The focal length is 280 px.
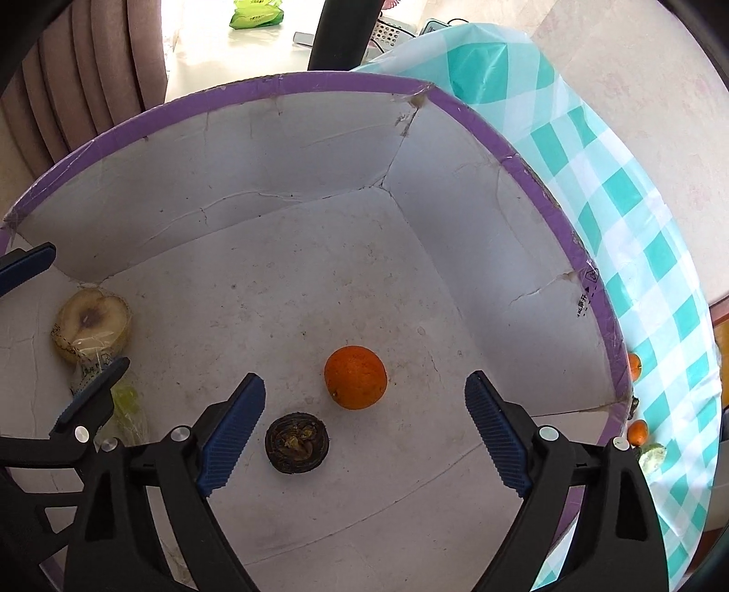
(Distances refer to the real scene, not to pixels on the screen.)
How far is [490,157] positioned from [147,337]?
0.265 metres

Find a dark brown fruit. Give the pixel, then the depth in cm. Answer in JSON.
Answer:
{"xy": [296, 442], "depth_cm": 13.9}

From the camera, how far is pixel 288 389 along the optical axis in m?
0.172

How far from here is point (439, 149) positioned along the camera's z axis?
6.97 inches

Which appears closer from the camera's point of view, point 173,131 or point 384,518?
point 173,131

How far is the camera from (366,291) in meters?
0.210

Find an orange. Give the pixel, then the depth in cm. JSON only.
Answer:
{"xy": [356, 377], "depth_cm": 15.4}

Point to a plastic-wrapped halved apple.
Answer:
(91, 324)

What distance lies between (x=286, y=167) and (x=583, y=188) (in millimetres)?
358

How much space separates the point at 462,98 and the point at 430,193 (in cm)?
9.4

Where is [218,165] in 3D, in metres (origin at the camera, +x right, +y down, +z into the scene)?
(-0.097, -0.089, 0.148)

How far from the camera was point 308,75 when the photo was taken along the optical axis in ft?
0.393

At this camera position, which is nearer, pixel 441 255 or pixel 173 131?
pixel 173 131

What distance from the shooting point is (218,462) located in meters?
0.066

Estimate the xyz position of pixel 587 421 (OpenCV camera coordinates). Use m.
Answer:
(0.133, 0.072, 0.118)

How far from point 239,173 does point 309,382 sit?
0.493ft

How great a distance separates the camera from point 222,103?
0.111 meters

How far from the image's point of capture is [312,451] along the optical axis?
0.468ft

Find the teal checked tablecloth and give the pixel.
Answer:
(638, 219)

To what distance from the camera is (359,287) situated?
210mm
